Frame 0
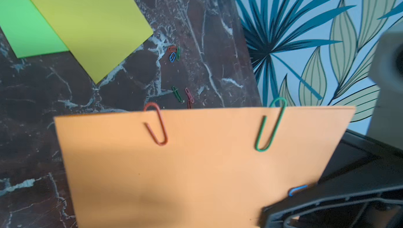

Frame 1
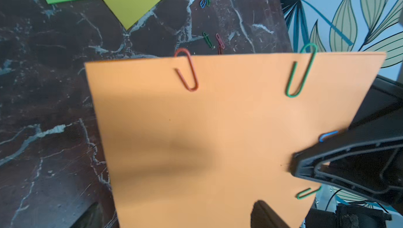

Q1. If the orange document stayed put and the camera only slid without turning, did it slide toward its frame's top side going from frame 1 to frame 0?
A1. yes

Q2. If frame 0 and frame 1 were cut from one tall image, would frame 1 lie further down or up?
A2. down

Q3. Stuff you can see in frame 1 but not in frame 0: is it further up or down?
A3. down

